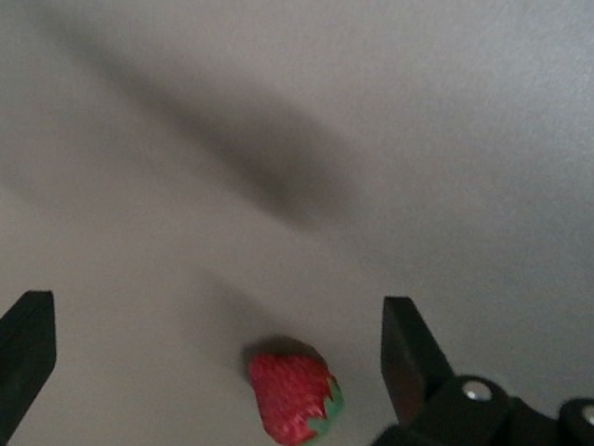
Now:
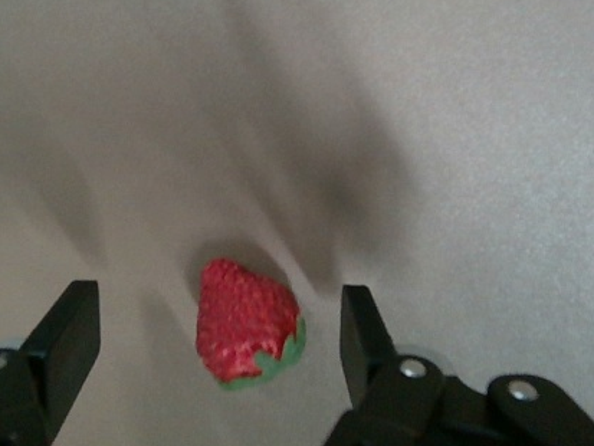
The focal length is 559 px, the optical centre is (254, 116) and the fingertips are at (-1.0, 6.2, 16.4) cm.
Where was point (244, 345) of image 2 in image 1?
[296, 418]
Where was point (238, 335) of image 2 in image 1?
[289, 413]
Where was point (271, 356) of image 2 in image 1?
[318, 418]
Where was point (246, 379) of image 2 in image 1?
[308, 441]
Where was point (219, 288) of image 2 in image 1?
[264, 381]
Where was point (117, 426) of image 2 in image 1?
out of view
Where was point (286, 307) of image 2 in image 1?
[317, 375]
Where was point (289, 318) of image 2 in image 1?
[322, 382]
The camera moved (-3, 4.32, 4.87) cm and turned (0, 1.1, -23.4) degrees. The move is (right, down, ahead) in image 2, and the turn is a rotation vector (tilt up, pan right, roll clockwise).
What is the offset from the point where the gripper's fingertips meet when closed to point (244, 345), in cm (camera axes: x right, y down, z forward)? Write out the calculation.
Match in image 1: (296, 418)
Lens distortion: small
Corrected for the turn = (296, 418) rotated by (0, -1.1, 23.4) degrees = (162, 408)
Disparity in x = 162 - 244 = -82 px
Pixels from centre = 162 - 254 = -92 px
Depth = (focal length × move right - pixels from centre × move ahead) / disparity = (559 × (-3) - (-92) × 4.87) / (-82) = (-1677 - (-448.04)) / (-82) = -1228.96 / (-82) = 15.0 cm
Right of the camera = (x - centre x) × depth / focal length = (244 - 254) × 15.0 / 559 = -0.3 cm
Down from the camera = (y - centre y) × depth / focal length = (345 - 116) × 15.0 / 559 = 6.1 cm
Offset = (right, down, depth) - fingertips = (-0.3, 6.1, 15.0) - (-1.0, 6.2, 16.4) = (0.7, -0.1, -1.4) cm
Between the fingers? yes
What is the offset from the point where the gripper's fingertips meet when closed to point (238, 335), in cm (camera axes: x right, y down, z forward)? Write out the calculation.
Match in image 1: (289, 413)
Lens distortion: small
Corrected for the turn = (289, 413) rotated by (0, -1.1, 23.4) degrees = (158, 401)
Disparity in x = 158 - 238 = -80 px
Pixels from centre = 158 - 254 = -96 px
Depth = (focal length × move right - pixels from centre × move ahead) / disparity = (559 × (-3) - (-96) × 4.87) / (-80) = (-1677 - (-467.52)) / (-80) = -1209.48 / (-80) = 15.1 cm
Right of the camera = (x - centre x) × depth / focal length = (238 - 254) × 15.1 / 559 = -0.4 cm
Down from the camera = (y - centre y) × depth / focal length = (335 - 116) × 15.1 / 559 = 5.9 cm
Offset = (right, down, depth) - fingertips = (-0.4, 5.9, 15.1) - (-1.0, 6.2, 16.4) = (0.6, -0.3, -1.3) cm
Between the fingers? yes
